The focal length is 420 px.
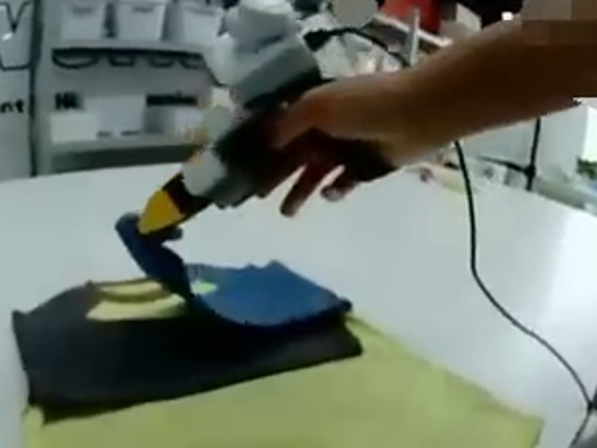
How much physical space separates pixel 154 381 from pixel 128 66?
108.89 inches

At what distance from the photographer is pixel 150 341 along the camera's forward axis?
0.35 meters

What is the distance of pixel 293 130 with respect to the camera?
0.28 meters

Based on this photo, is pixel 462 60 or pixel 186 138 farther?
pixel 186 138

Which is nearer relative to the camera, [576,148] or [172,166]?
[172,166]

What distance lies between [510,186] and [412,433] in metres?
2.05

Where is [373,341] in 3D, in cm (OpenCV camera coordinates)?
(7.7, 11.5, 40.9)

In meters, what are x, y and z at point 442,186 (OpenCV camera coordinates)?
(0.512, -0.141, 1.435)

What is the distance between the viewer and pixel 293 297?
0.45 metres

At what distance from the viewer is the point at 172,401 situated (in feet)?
0.93

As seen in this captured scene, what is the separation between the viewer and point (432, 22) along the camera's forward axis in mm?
4670

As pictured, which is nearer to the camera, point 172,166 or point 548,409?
point 548,409

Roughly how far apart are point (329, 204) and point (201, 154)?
0.67m

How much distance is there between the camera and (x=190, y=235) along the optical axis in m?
0.64

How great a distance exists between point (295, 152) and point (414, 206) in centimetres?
80.7

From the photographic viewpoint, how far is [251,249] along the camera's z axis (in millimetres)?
614

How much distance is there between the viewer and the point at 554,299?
0.58 m

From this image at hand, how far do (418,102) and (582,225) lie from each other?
1400mm

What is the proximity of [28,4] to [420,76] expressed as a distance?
2.75 m

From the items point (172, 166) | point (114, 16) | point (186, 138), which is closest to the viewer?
point (172, 166)

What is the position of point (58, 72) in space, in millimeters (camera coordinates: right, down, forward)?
(-1468, -1013, 2254)

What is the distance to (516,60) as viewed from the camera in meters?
0.23

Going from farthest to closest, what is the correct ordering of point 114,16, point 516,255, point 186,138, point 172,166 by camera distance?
point 186,138, point 114,16, point 172,166, point 516,255
